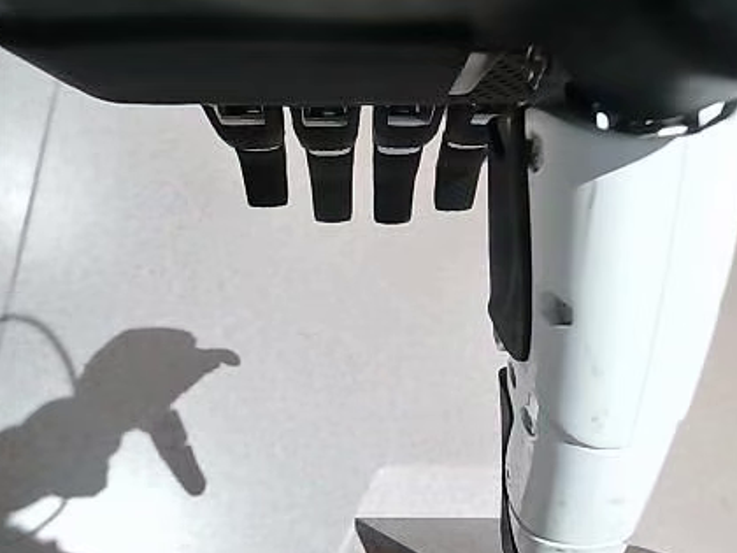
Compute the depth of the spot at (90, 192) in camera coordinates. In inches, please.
about 24.8 in
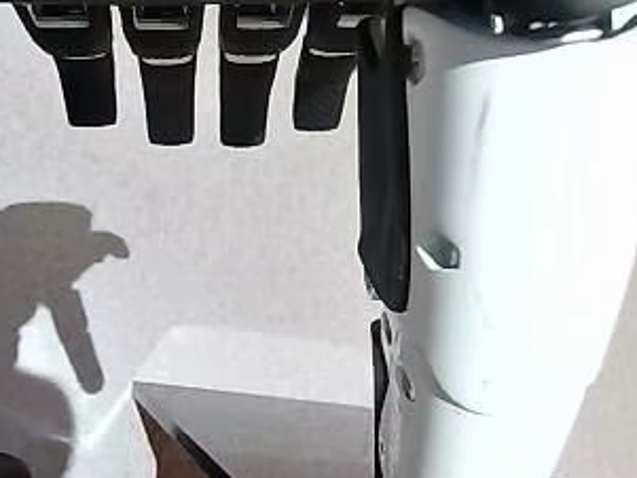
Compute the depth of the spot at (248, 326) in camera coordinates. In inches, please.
about 25.5 in
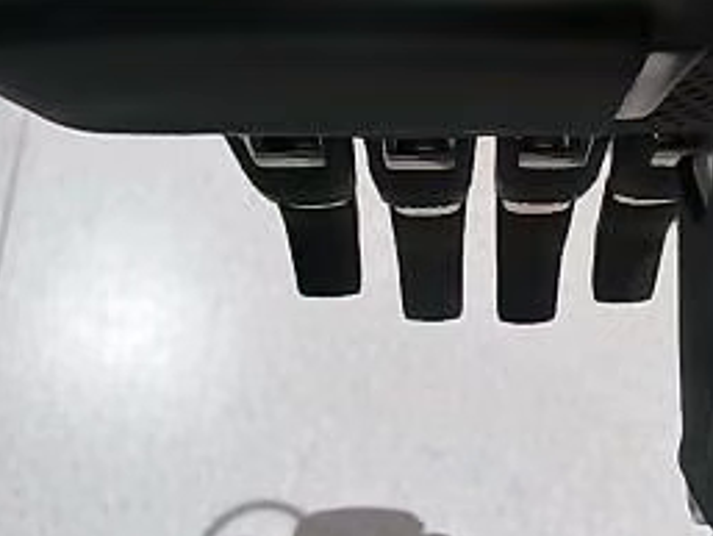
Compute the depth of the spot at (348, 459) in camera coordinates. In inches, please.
about 24.2 in
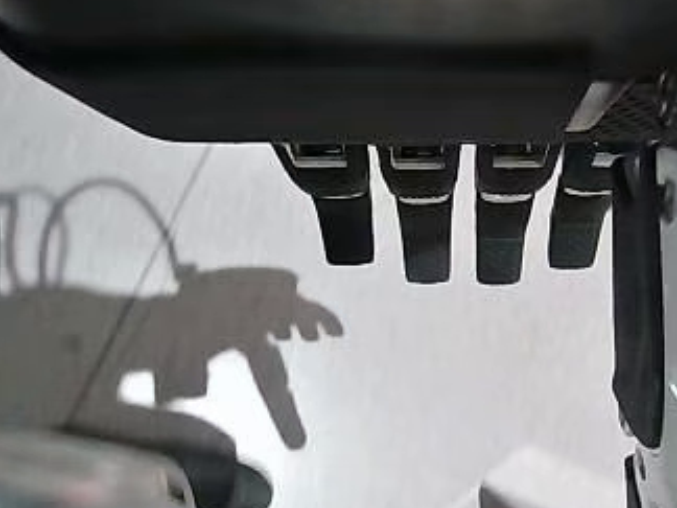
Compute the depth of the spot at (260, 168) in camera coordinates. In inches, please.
about 26.5 in
